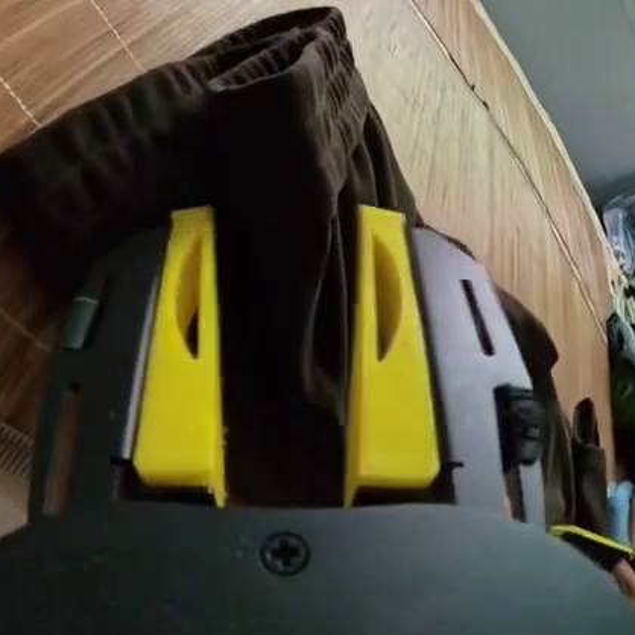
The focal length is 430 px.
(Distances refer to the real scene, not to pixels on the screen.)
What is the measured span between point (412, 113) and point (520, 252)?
35.8 centimetres

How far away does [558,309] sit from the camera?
863mm

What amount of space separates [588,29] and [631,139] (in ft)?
2.71

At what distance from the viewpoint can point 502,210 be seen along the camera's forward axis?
70.5cm

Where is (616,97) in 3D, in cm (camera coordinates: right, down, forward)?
(190.6, -124.1, 206.1)

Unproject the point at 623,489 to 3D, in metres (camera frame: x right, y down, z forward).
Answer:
(0.887, 0.548, 1.050)

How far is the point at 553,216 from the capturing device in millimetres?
1063

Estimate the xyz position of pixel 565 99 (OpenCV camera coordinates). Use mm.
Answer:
(1552, -1235, 2132)

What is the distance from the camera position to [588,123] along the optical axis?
222.2 centimetres

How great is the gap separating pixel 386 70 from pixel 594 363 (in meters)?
1.03

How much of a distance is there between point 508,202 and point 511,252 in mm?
124

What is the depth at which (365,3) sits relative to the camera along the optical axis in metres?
0.50

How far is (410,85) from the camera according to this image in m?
0.54

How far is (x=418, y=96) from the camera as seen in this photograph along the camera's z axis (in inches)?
21.71

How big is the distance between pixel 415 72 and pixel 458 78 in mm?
228

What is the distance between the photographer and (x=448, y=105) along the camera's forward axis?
0.64m

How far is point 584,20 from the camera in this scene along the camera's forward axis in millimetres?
1763
